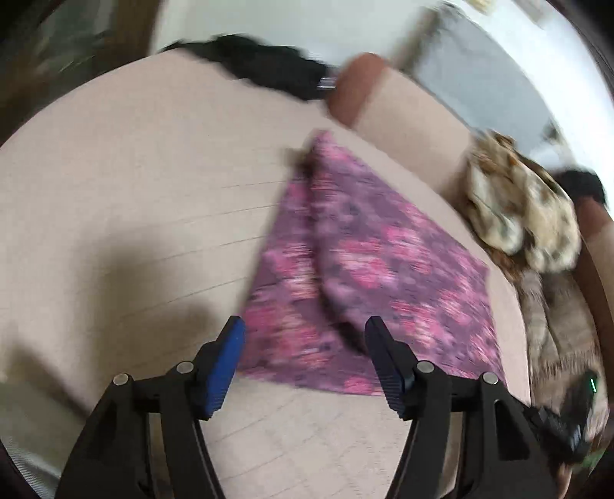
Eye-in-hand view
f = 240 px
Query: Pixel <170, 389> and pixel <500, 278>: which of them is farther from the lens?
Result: pixel <500, 278>
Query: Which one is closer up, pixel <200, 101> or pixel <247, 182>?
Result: pixel <247, 182>
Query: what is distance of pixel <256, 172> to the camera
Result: 0.297 m
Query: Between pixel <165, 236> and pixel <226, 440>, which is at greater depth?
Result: pixel <165, 236>
